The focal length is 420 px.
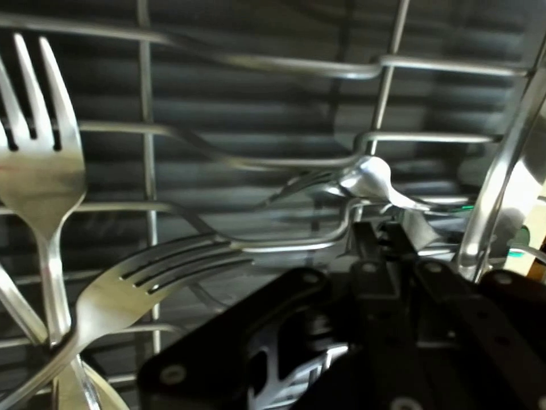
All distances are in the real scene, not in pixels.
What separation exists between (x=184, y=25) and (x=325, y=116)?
0.215 feet

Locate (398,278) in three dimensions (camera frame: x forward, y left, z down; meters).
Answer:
(0.137, -0.042, 0.024)

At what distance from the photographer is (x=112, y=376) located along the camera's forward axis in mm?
210

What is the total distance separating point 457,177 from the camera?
21.0 centimetres

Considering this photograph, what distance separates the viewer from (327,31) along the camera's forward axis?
161 mm

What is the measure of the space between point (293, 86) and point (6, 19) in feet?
0.317

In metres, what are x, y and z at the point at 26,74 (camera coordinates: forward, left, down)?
(0.138, 0.078, -0.041)

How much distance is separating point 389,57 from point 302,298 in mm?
109

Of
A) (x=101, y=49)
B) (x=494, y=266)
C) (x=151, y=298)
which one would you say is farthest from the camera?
(x=494, y=266)

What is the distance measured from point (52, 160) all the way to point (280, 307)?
0.099 meters

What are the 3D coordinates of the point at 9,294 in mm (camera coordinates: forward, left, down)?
(162, 98, 33)

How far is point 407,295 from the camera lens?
129 mm

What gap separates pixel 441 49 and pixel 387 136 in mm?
42

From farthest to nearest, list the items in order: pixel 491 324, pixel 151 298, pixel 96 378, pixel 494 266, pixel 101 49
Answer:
pixel 494 266 > pixel 96 378 > pixel 151 298 > pixel 101 49 > pixel 491 324

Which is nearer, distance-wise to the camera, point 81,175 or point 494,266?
point 81,175

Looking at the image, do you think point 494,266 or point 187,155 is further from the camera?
point 494,266

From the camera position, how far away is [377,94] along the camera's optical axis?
178 millimetres

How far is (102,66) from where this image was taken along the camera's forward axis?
0.487 ft

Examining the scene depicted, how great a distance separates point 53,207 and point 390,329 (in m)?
0.127

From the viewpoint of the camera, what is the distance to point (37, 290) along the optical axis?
6.79 inches

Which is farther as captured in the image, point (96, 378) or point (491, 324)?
point (96, 378)

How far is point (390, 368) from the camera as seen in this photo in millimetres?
76

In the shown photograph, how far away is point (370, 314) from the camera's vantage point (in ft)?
0.313
